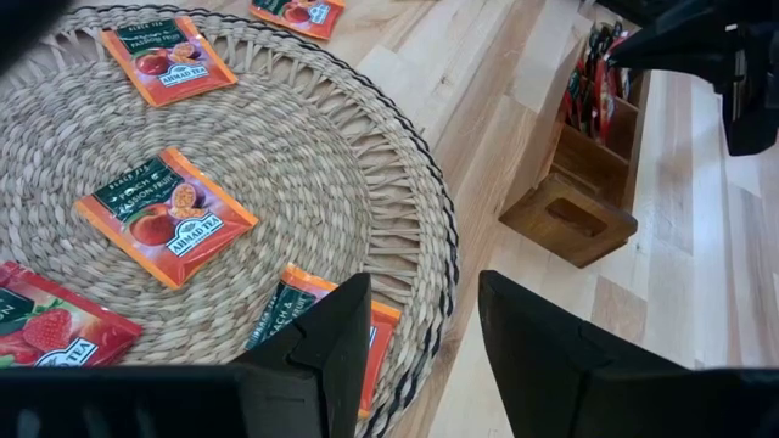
> If the photo were flipped vertically, which side would the orange tea sachet seen at (161, 211) be on, left or right? Format: JSON
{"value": "left"}
> Suppose the photo is turned upside down. Does the orange tea sachet seen at (161, 211) end up nearer the top than the red strawberry sachet seen at (61, 332)? Format: JSON
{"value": "no"}
> If this photo were turned upside down, which would then appear higher in it: the orange tea sachet seen at (161, 211) or the red strawberry sachet seen at (61, 332)? Format: JSON
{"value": "the red strawberry sachet"}
